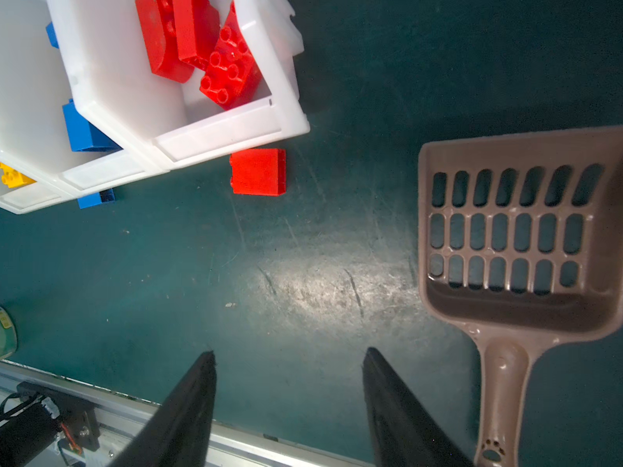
[request] If the photo were cut along a vertical line running between the brown slotted scoop located at (532, 203) and the blue brick located at (88, 138), which piece would hold the blue brick located at (88, 138), the right or left one?
[reply] left
[request] A list sorted from nearest to farthest from the camera puts the brown slotted scoop located at (532, 203) before the blue brick located at (88, 138). Is that order correct or wrong?
[reply] correct
[request] Suppose the blue brick located at (88, 138) is slid to the right in the camera's view while the gripper stays still. Relative to the gripper, is the blue brick located at (88, 138) moving toward it or away from it?
[reply] toward it
[request] Imagine showing someone this image flipped left-to-right; which object would they see farther right, the red lego located at (259, 166) or the brown slotted scoop located at (532, 203)?
[reply] the red lego
